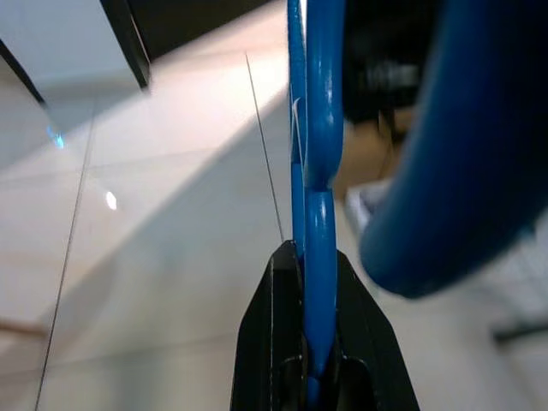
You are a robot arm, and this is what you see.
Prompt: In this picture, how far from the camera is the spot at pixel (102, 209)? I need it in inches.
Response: Approximately 38.4 in.

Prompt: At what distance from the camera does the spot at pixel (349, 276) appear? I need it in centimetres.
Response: Approximately 8.3 cm.

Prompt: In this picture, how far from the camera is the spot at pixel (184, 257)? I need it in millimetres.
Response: Approximately 884 mm.

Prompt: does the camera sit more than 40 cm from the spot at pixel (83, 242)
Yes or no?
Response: Yes.

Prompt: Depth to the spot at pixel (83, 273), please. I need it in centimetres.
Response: Approximately 87.7 cm.

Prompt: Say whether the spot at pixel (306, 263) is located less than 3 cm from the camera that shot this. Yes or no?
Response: No.

